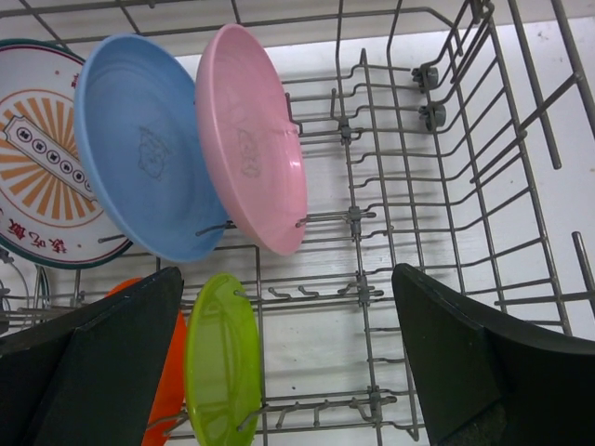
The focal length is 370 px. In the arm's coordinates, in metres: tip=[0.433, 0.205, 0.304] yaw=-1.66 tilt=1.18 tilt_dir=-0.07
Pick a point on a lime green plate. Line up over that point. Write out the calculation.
Lime green plate: pixel (221, 363)
Spot straight below the gripper: (306, 315)
Offset right in the image ≈ -0.060 m
Offset up in the image ≈ -0.043 m
Image right, in the arm's axes = (cos(yaw), sin(yaw)) = (cos(-1.66), sin(-1.66)) = (-0.089, -0.996)
Image up, in the arm's axes = (-sin(yaw), cos(yaw)) = (0.996, -0.089)
Move = offset right * image right + offset up * image up = -0.060 * (-0.089, -0.996) + (-0.043) * (0.996, -0.089) = (-0.037, 0.064) m
Goal = tip + move = (0.433, 0.205) + (-0.037, 0.064) = (0.396, 0.269) m
Length of the move = sqrt((-0.037)^2 + 0.064^2) = 0.074 m
Already lined up (within 0.02 m)? 0.074 >= 0.02, so no
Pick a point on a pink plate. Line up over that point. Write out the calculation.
Pink plate: pixel (252, 139)
Spot straight below the gripper: (306, 315)
Offset right in the image ≈ -0.044 m
Offset up in the image ≈ 0.150 m
Image right, in the arm's axes = (cos(yaw), sin(yaw)) = (cos(-1.66), sin(-1.66)) = (-0.089, -0.996)
Image up, in the arm's axes = (-sin(yaw), cos(yaw)) = (0.996, -0.089)
Move = offset right * image right + offset up * image up = -0.044 * (-0.089, -0.996) + 0.150 * (0.996, -0.089) = (0.153, 0.030) m
Goal = tip + move = (0.433, 0.205) + (0.153, 0.030) = (0.586, 0.235) m
Length of the move = sqrt(0.153^2 + 0.030^2) = 0.156 m
Already lined up (within 0.02 m)? 0.156 >= 0.02, so no
